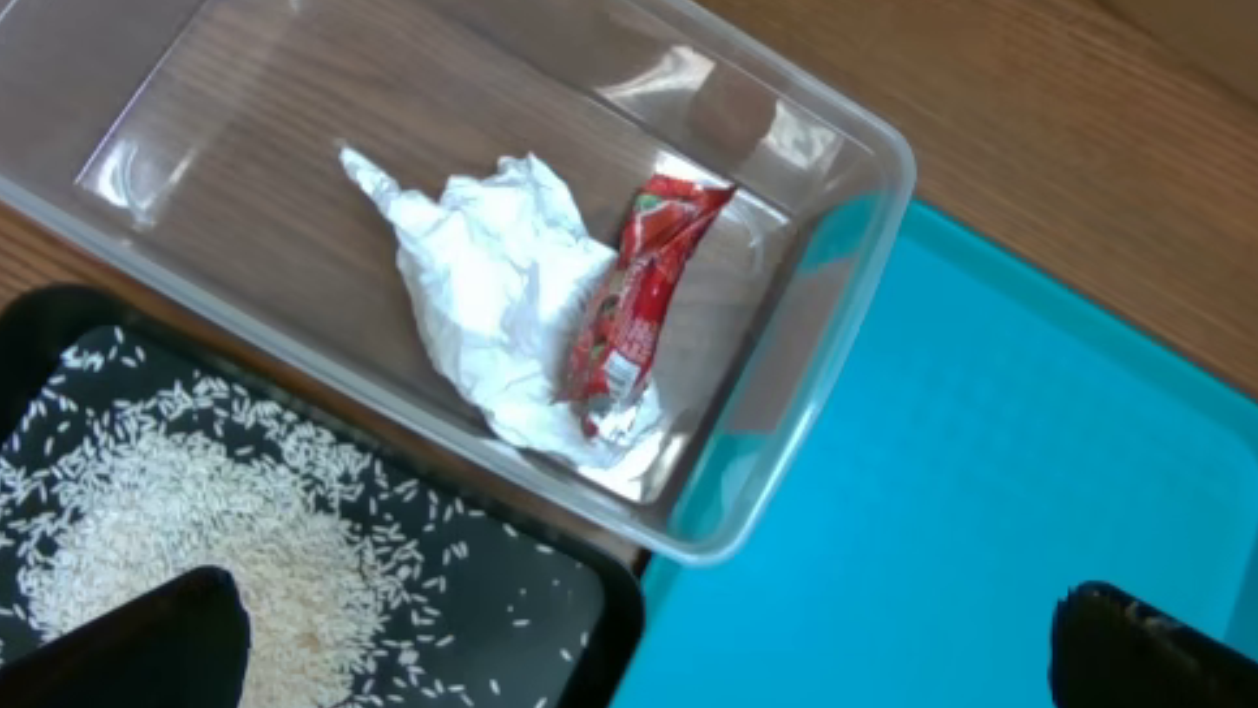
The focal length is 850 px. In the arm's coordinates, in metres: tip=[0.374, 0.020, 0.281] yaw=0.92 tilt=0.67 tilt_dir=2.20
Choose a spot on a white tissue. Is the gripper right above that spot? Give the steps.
White tissue: at (503, 264)
Spot straight below the gripper: (506, 511)
Gap right in the image ≈ -0.008 m
Gap up in the image ≈ 0.100 m
Image right, in the arm's axes = (cos(yaw), sin(yaw)) = (cos(0.92), sin(0.92)) = (0.606, 0.796)
Image up, in the arm's axes = (-sin(yaw), cos(yaw)) = (-0.796, 0.606)
Move = gap right · image right + gap up · image up = -0.008 · (0.606, 0.796) + 0.100 · (-0.796, 0.606) = (-0.084, 0.054) m
New position = tip + move = (0.374, 0.020) + (-0.084, 0.054) = (0.290, 0.074) m
Distance to move = √((-0.084)² + 0.054²) = 0.100 m
Lined up (within 0.02 m)? 0.100 ≥ 0.02, so no
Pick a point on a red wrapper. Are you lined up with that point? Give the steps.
Red wrapper: at (678, 206)
Spot straight below the gripper: (506, 511)
Gap right in the image ≈ 0.071 m
Gap up in the image ≈ 0.137 m
Image right, in the arm's axes = (cos(yaw), sin(yaw)) = (cos(0.92), sin(0.92)) = (0.606, 0.796)
Image up, in the arm's axes = (-sin(yaw), cos(yaw)) = (-0.796, 0.606)
Move = gap right · image right + gap up · image up = 0.071 · (0.606, 0.796) + 0.137 · (-0.796, 0.606) = (-0.066, 0.140) m
New position = tip + move = (0.374, 0.020) + (-0.066, 0.140) = (0.308, 0.160) m
Distance to move = √((-0.066)² + 0.140²) = 0.155 m
Lined up (within 0.02 m)? 0.155 ≥ 0.02, so no
